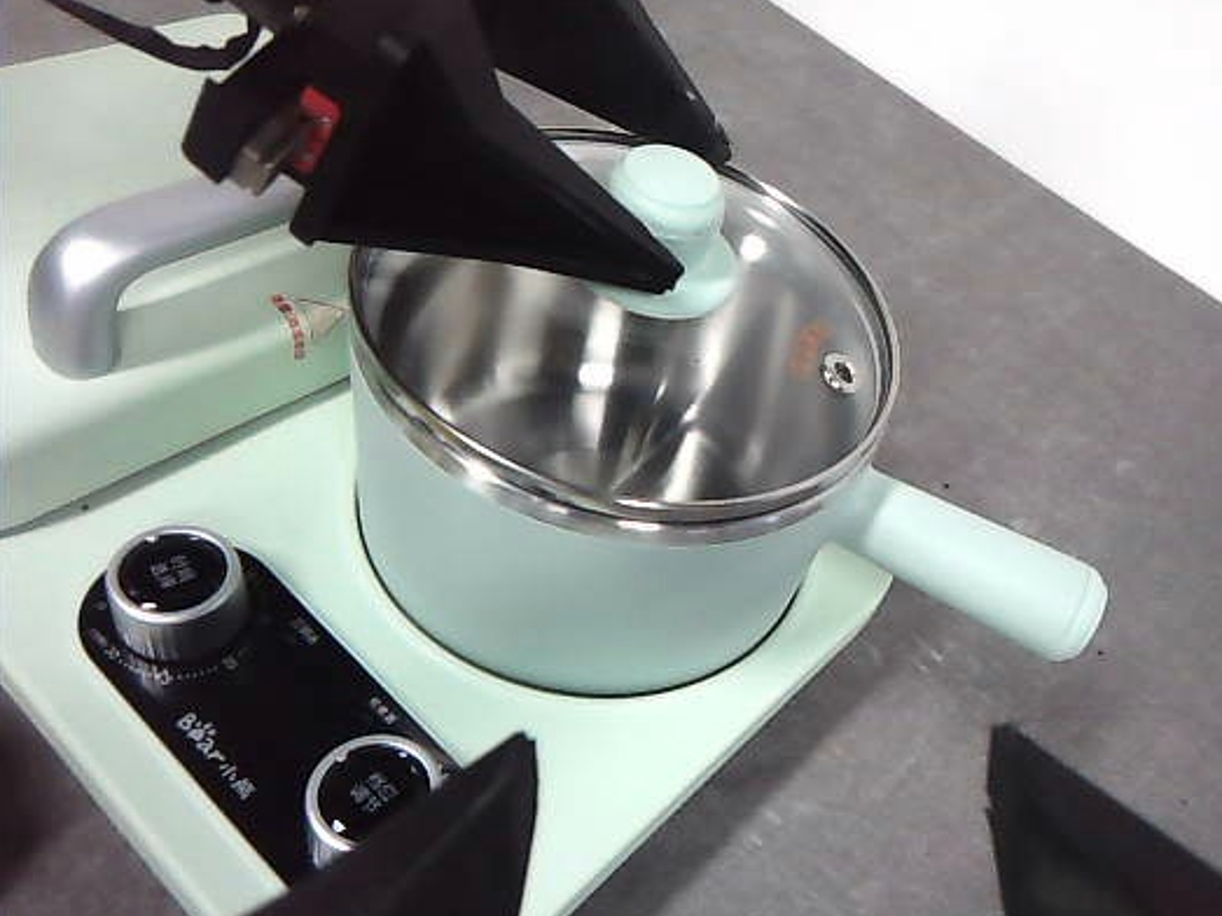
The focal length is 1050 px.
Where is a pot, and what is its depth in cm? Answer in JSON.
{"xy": [564, 529], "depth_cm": 25.7}
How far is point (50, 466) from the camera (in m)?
0.298
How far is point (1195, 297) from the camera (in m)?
0.682
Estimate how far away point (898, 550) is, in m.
0.319
